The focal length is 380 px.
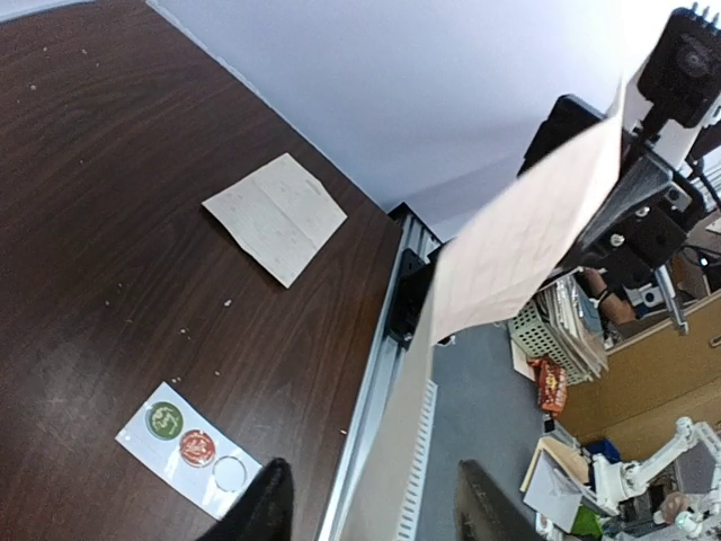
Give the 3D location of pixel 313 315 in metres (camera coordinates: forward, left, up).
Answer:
(0.445, 0.067, -0.040)

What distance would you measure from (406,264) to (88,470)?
53.1 cm

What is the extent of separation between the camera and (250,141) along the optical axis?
51.3cm

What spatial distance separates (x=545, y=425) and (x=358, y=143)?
0.71 meters

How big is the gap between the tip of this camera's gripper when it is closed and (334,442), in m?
0.31

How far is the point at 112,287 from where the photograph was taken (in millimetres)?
284

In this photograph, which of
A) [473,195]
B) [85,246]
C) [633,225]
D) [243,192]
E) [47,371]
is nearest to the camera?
[633,225]

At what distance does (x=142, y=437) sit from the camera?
246 millimetres

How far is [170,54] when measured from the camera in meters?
0.47

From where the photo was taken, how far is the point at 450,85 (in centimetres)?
56.9

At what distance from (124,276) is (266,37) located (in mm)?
510

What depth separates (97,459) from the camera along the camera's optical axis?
0.21 meters

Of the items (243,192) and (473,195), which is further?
(473,195)

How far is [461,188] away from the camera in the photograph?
2.254 feet

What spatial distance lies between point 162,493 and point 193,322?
0.16 meters

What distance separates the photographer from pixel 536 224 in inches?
3.81

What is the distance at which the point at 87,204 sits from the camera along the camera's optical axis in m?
0.29

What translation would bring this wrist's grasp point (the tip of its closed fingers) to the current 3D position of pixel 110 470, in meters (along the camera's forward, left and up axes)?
(0.122, 0.196, -0.089)

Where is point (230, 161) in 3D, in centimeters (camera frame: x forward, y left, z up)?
(46.3, 18.5, 15.9)

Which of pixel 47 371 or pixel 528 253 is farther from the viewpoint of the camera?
pixel 47 371

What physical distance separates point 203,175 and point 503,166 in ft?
1.65

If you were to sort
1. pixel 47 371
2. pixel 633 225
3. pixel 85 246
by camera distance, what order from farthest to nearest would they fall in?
pixel 85 246 > pixel 47 371 > pixel 633 225

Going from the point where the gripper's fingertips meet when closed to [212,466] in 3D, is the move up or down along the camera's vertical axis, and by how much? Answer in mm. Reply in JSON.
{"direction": "down", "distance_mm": 102}

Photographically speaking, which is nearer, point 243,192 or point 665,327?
point 243,192

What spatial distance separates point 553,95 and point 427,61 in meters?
0.22

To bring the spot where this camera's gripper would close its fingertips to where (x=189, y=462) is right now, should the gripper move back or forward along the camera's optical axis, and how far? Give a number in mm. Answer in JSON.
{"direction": "forward", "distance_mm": 170}

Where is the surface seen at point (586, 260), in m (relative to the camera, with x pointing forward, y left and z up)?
(0.160, -0.103, 0.010)
